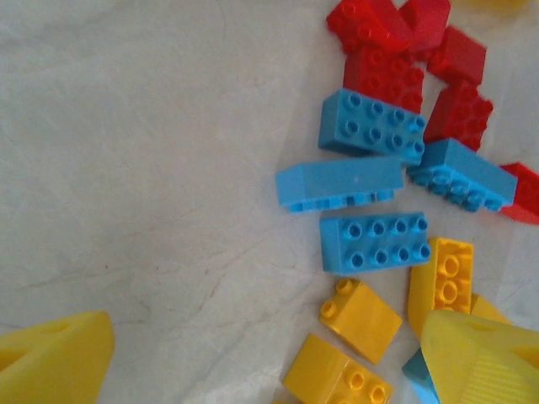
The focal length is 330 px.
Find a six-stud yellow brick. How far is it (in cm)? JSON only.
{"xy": [440, 282], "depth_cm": 20.3}
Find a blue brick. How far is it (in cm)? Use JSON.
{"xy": [453, 172], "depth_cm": 20.1}
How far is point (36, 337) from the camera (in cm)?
7.3
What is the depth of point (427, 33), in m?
0.21
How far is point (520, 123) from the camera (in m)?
0.27
